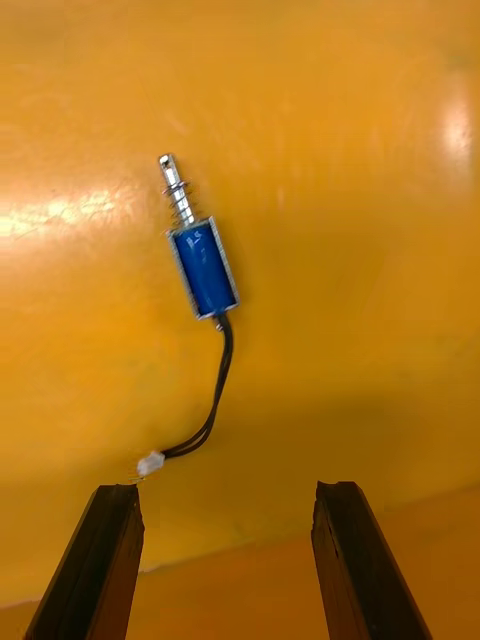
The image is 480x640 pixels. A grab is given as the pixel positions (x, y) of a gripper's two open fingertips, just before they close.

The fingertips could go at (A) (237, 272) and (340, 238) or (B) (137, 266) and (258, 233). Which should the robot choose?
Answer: B

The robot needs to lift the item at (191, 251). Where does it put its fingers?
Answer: [[140, 258], [249, 223]]

